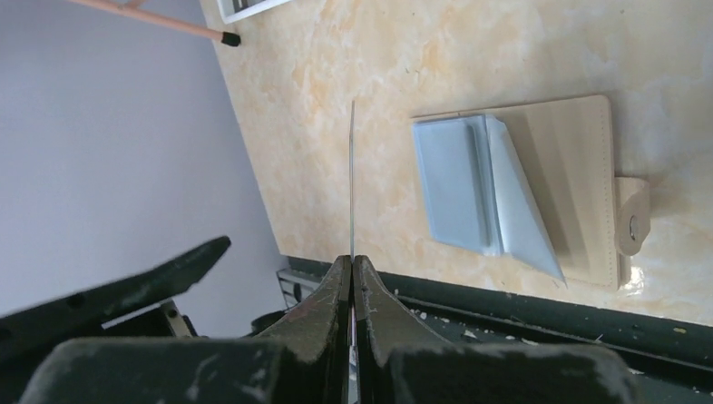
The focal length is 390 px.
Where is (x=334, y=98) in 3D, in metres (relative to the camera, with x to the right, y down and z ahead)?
(-0.023, -0.108, 0.412)

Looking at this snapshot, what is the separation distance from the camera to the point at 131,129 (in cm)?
72.0

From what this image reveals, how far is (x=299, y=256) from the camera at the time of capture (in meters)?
0.672

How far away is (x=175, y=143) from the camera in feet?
2.469

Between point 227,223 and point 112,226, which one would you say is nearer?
point 112,226

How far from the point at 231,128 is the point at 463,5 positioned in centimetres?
64.6

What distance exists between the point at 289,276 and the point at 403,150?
0.493m

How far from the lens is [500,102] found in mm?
238

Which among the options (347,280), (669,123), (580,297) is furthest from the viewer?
(580,297)

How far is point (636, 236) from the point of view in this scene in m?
0.188

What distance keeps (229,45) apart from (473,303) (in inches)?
20.43

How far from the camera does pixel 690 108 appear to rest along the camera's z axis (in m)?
0.159

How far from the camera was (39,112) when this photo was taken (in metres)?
0.660

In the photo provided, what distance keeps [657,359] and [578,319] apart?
0.145ft

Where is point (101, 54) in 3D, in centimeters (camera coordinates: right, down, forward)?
(-45.7, -26.4, 70.7)

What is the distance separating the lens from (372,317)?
86mm

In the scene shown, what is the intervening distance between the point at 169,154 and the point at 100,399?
2.612 ft

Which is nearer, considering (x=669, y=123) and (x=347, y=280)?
(x=347, y=280)

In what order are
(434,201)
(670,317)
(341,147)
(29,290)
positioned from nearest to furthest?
1. (670,317)
2. (434,201)
3. (341,147)
4. (29,290)

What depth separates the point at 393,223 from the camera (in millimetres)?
385

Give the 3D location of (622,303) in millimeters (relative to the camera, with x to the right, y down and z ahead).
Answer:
(145, 55, 207)

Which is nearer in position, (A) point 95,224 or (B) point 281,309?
(A) point 95,224

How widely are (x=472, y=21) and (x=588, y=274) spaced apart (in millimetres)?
164
